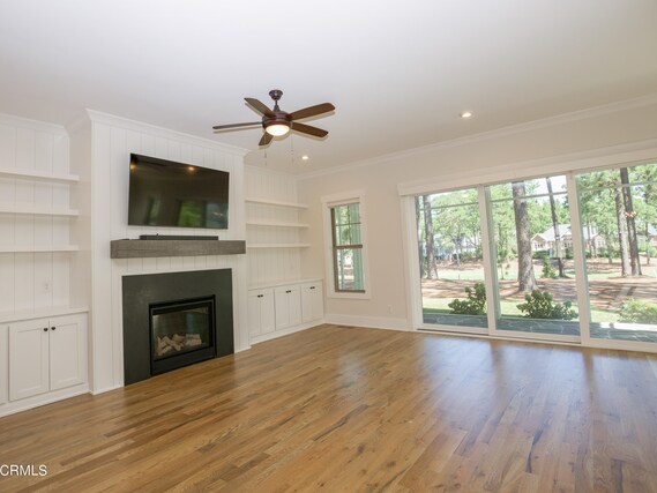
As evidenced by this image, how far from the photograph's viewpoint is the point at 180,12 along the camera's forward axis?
7.51ft

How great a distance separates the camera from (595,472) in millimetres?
2082

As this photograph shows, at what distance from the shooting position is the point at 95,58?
2711mm

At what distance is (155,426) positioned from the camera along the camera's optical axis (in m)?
2.75

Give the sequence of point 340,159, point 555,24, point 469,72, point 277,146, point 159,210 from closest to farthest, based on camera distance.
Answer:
point 555,24
point 469,72
point 159,210
point 277,146
point 340,159

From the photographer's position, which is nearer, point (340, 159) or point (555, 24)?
point (555, 24)

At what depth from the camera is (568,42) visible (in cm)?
294

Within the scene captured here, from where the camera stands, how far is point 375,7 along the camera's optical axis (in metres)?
2.38

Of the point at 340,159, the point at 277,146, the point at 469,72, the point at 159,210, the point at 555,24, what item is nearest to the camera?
the point at 555,24

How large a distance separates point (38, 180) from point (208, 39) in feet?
8.70

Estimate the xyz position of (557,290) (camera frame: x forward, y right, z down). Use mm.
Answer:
(4856, 3007, 579)

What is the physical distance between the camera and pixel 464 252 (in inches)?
217

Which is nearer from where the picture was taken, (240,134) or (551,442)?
(551,442)

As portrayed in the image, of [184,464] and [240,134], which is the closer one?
[184,464]

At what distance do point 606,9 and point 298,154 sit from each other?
12.7ft

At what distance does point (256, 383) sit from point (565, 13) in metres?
4.01

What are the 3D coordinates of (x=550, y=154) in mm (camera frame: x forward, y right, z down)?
(4719, 2836, -1186)

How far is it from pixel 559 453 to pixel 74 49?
170 inches

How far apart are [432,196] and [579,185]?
1.89 metres

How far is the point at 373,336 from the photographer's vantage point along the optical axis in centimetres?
551

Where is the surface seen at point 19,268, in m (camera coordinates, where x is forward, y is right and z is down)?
(3.56, -3.21, 0.23)

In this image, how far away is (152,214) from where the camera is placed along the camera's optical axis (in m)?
4.03

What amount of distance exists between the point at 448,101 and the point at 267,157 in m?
2.88
